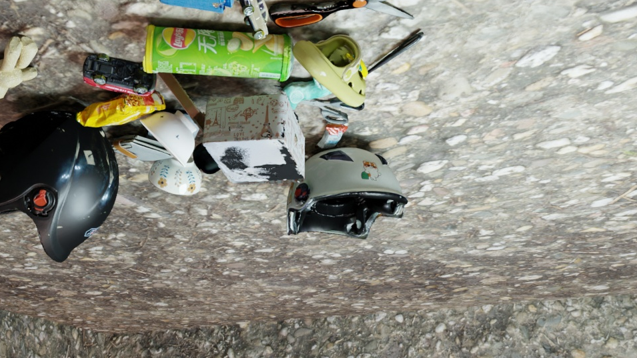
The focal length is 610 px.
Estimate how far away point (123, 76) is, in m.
0.977
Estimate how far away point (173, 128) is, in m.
1.175
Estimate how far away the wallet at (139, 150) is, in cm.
122.9
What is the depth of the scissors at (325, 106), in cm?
109.2
